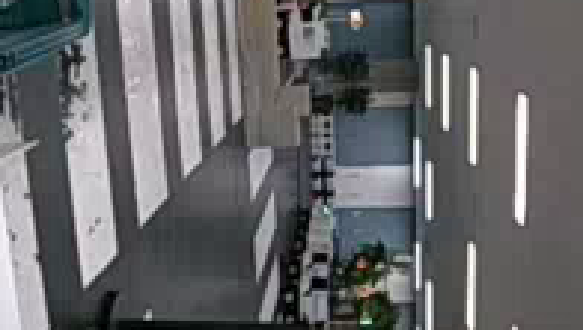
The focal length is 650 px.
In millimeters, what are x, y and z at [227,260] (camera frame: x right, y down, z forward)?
(-559, 805, 5486)

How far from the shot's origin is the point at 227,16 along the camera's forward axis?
18.700ft

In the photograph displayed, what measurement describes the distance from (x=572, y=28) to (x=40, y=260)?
13.768 ft

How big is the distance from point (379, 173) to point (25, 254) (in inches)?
408.90

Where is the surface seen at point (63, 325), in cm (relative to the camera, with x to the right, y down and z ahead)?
(-85.4, 60.4, 234.2)

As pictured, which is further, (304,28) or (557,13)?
(304,28)

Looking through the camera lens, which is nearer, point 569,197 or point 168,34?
point 168,34

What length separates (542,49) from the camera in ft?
18.592

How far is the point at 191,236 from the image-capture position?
170.45 inches

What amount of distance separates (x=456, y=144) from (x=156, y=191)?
7297 millimetres

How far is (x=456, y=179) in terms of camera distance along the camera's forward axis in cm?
998.8

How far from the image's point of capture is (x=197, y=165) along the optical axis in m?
4.490

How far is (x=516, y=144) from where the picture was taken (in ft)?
21.592

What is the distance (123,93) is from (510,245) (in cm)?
499.3

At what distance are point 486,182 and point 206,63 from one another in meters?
4.316

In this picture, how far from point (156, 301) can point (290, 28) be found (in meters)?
5.980

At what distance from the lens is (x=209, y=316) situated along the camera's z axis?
190.63 inches

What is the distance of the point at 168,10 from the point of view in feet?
12.503

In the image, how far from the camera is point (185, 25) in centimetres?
423.9

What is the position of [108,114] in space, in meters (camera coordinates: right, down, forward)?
(-0.828, -0.228, 2.827)

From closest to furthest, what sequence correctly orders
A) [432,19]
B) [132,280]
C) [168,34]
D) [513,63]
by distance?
[132,280] → [168,34] → [513,63] → [432,19]

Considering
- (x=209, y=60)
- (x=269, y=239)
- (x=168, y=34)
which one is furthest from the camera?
(x=269, y=239)

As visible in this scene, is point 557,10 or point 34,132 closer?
point 34,132
